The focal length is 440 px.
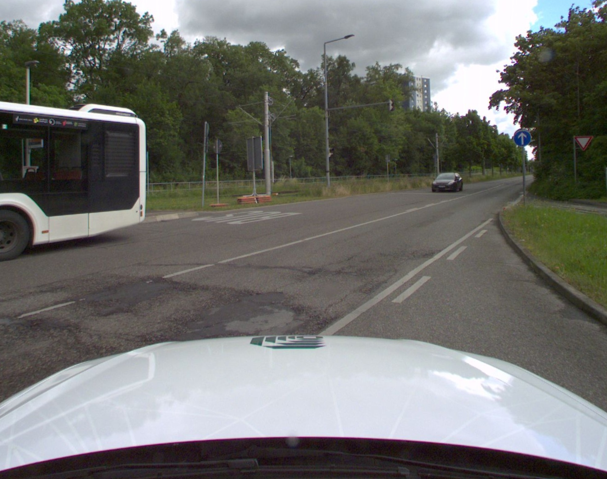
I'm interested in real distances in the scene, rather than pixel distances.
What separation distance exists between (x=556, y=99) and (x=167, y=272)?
90.5 ft

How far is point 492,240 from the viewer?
10.2 meters

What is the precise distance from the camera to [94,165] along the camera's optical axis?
365 inches

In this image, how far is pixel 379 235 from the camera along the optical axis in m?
10.9

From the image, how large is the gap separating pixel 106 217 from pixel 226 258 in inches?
133

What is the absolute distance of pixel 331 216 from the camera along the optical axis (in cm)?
1589

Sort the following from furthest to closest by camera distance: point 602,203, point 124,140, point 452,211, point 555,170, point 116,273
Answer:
1. point 555,170
2. point 602,203
3. point 452,211
4. point 124,140
5. point 116,273

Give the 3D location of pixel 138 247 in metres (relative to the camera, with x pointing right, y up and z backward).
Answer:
(-3.56, -0.16, -9.54)

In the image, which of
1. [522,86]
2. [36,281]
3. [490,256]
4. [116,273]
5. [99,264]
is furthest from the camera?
[522,86]

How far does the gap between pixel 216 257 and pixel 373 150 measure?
63.9 meters

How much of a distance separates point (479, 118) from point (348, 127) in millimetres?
22173

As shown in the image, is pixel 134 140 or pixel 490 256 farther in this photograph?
pixel 134 140

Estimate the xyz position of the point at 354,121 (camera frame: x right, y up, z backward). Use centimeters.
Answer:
(797, 1841, -6865)

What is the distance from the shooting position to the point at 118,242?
10350 mm

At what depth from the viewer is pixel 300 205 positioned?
20.5 meters

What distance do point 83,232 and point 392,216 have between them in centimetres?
1005

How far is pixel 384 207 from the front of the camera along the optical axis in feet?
64.0

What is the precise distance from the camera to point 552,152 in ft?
98.6

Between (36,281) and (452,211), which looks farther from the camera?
(452,211)

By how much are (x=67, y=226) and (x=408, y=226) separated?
8.66 m

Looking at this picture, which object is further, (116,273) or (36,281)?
(116,273)

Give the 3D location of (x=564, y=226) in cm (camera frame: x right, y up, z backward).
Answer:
(593, 35, -1060)

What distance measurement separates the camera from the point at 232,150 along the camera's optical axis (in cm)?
4981
